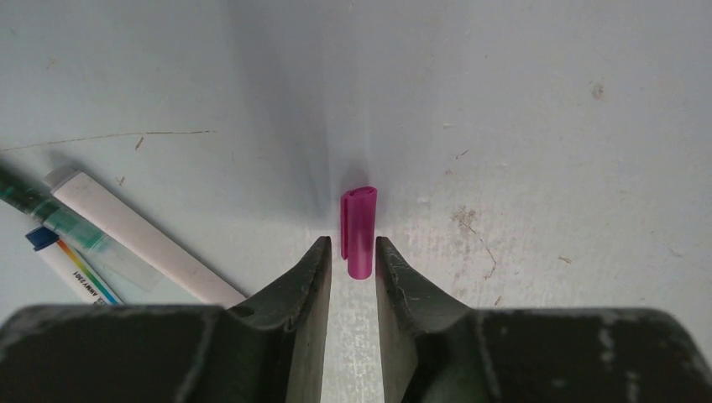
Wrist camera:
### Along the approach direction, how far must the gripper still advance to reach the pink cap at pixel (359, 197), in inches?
Approx. 0.5 in.

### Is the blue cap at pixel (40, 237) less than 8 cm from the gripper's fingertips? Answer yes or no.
No

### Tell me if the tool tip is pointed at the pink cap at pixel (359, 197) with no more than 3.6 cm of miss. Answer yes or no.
Yes

